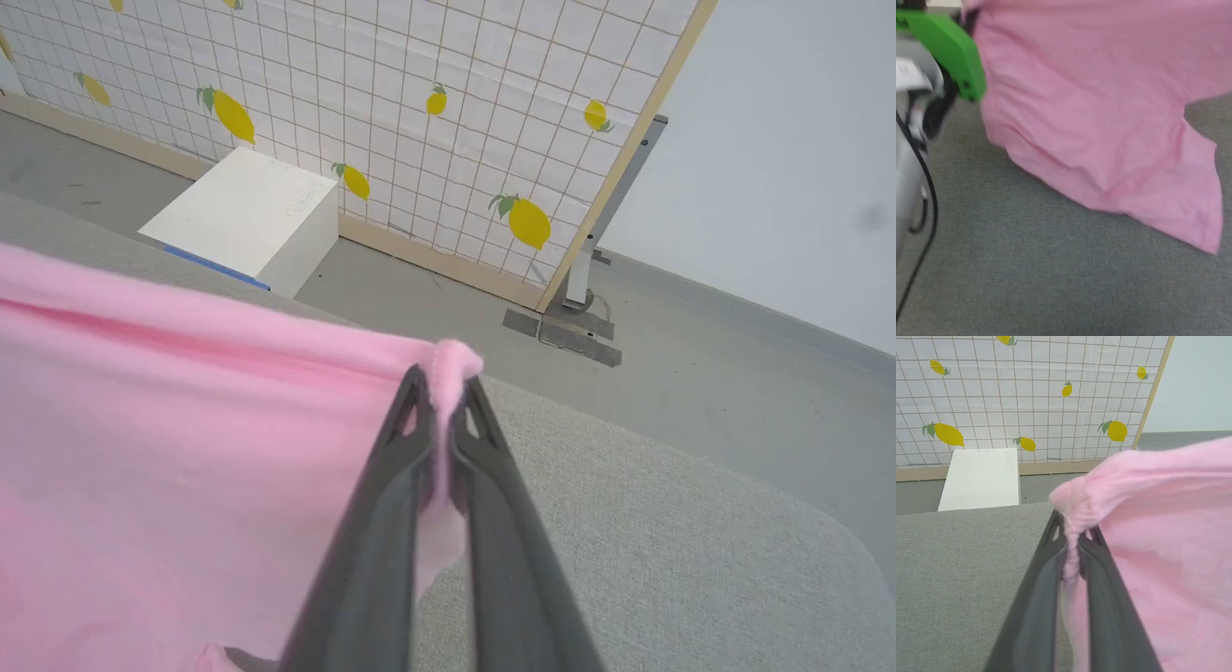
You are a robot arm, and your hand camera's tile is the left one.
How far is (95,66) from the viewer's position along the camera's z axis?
83.7 centimetres

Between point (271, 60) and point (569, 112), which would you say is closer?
point (569, 112)

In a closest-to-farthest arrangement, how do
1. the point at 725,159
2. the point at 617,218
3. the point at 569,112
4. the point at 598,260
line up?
1. the point at 569,112
2. the point at 725,159
3. the point at 617,218
4. the point at 598,260

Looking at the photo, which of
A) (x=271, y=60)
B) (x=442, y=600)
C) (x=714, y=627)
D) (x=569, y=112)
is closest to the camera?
(x=442, y=600)

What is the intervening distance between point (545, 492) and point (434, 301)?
61.3 cm

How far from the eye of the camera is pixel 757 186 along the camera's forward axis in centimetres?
82.5

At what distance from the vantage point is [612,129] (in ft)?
2.143

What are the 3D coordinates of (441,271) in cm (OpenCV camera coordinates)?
(-1.4, -13.6, 96.4)

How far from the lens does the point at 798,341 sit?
103.4 centimetres

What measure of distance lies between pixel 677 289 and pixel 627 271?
114 millimetres

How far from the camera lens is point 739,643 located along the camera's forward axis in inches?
12.99

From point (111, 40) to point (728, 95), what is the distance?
3.512 feet

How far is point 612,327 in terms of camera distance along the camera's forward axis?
0.977 metres

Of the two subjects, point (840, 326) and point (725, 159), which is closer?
point (725, 159)

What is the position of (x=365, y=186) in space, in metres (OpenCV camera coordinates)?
(-0.153, -0.281, 0.862)

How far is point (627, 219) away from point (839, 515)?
65.1 centimetres

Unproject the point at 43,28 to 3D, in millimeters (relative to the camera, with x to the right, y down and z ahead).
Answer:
(-777, -592, 805)

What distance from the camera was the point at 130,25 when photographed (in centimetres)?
74.8

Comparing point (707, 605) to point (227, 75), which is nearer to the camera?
point (707, 605)

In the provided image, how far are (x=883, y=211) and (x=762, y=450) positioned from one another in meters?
0.460

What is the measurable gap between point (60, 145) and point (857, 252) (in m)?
1.677

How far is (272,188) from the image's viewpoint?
2.739ft

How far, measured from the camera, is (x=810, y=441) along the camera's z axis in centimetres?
89.8
